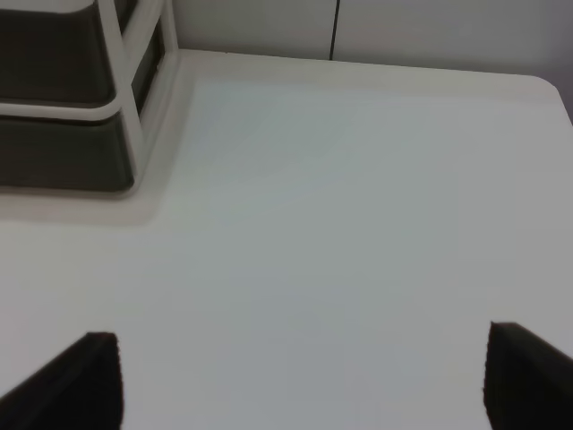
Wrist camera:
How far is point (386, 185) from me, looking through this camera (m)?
The camera is 0.527 meters from point (386, 185).
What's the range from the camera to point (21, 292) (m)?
Roughly 0.421 meters.
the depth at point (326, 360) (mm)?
It's about 407 millimeters away.
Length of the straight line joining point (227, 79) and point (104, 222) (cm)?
About 23.6 centimeters, straight-line.
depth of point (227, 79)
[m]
Its depth is about 0.618 meters.
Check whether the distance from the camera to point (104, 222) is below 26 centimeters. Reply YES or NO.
NO
